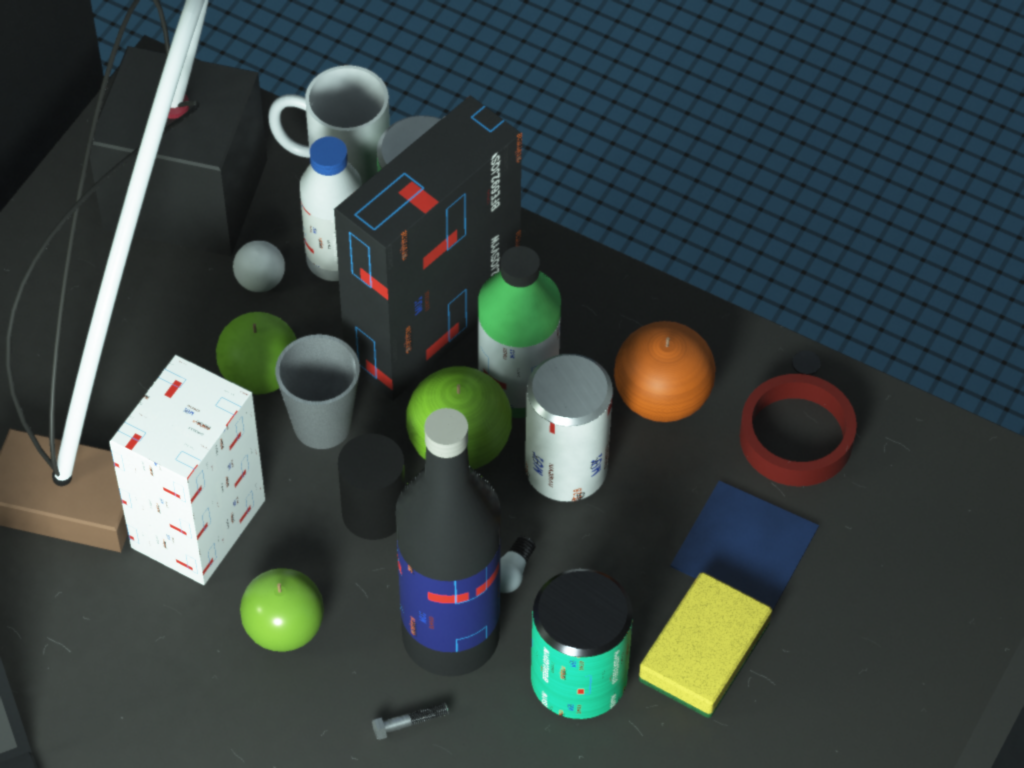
(1) How far apart, point to point, are the box at column 427, row 244 and the bolt at column 407, row 720?
Solution: 0.37 m
(2) Range to the surface at column 422, row 616?
Solution: 2.19 m
(3) The surface at column 816, row 329 or the bolt at column 407, row 720, which one's closer?
Solution: The bolt at column 407, row 720
(4) Can you tell how far the cylinder at column 370, row 485 is from the camera?
Solution: 2.26 m
